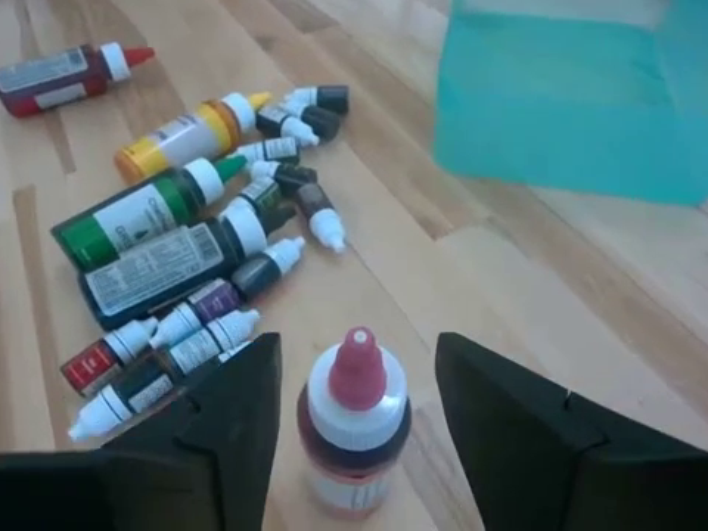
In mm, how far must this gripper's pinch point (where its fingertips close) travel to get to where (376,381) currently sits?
21

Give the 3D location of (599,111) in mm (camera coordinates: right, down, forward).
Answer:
(132, -83, 269)

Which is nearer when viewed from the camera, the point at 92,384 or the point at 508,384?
the point at 508,384

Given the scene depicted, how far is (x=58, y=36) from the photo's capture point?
1.422 ft

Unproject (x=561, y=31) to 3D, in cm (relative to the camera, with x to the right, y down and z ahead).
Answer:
(18.4, -20.9, 44.3)

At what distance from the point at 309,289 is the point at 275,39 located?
28.0cm

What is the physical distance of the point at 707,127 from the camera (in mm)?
263

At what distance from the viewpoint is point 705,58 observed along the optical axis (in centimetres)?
35.4

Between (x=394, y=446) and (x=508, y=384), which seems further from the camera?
(x=394, y=446)

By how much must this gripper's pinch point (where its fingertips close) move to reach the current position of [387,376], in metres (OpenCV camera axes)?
(0.008, 0.012, 0.024)

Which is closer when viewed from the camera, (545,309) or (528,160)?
(545,309)

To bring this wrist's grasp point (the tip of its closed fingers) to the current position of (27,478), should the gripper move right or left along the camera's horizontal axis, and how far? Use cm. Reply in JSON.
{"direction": "left", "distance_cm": 2.5}

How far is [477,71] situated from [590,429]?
15.19 inches

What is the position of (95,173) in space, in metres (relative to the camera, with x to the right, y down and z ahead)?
(-0.179, -0.064, 0.316)

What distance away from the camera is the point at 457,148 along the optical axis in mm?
309

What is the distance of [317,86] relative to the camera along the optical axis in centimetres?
38.4

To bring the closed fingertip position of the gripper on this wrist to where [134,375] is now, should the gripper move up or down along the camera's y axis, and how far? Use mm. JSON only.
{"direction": "down", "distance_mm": 31}

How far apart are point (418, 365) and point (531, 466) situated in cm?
16.9

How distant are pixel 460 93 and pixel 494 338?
0.138 metres

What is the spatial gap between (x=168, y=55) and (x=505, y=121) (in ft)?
0.987

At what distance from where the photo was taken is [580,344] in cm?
24.9

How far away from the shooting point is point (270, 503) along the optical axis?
0.196m

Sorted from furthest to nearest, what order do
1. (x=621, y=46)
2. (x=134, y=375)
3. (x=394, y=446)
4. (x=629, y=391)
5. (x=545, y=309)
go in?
1. (x=621, y=46)
2. (x=545, y=309)
3. (x=629, y=391)
4. (x=134, y=375)
5. (x=394, y=446)

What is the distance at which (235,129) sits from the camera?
0.316 metres

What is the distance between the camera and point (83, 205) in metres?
0.297

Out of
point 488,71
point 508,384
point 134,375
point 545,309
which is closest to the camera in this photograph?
point 508,384

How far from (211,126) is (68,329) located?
151 millimetres
